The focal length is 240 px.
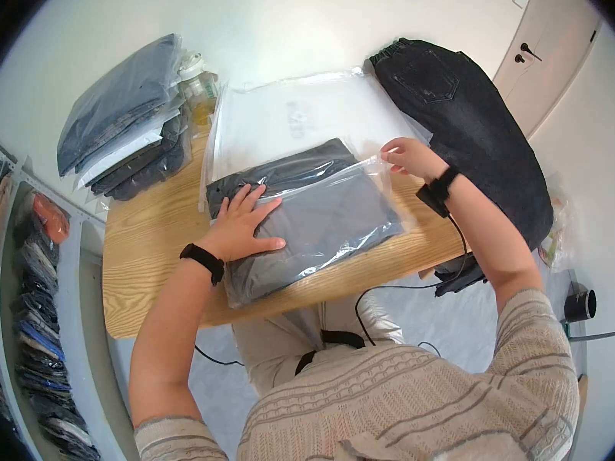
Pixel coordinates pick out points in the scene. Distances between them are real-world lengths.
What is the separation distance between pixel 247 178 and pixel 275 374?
1.484 feet

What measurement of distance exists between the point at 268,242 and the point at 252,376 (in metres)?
0.391

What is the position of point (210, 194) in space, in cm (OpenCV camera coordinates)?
(-18.7, -7.1, 42.5)

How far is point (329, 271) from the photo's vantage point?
39.6 centimetres

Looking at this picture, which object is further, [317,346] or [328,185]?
[317,346]

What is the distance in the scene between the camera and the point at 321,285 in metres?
0.386

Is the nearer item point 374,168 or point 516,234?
point 516,234

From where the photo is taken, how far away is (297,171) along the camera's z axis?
1.412 ft

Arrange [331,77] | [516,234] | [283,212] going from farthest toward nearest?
[331,77] → [283,212] → [516,234]

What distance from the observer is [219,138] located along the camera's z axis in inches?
20.53

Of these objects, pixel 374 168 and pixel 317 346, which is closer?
pixel 374 168

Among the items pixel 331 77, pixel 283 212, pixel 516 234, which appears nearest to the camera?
pixel 516 234

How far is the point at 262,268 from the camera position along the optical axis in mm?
353

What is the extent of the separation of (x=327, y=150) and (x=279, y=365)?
1.650 ft

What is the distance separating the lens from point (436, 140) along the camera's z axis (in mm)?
437

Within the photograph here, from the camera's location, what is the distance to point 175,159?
46.1 cm

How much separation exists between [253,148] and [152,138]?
22.9 cm

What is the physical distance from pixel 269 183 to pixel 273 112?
0.815 ft

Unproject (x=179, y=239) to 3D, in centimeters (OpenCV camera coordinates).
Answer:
(-25.8, 1.7, 42.9)

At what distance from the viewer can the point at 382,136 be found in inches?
19.46

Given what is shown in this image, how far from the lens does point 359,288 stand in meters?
0.389

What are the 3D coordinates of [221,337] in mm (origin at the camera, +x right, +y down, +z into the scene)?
(-439, 532, 1051)

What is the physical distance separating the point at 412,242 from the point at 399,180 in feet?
0.410
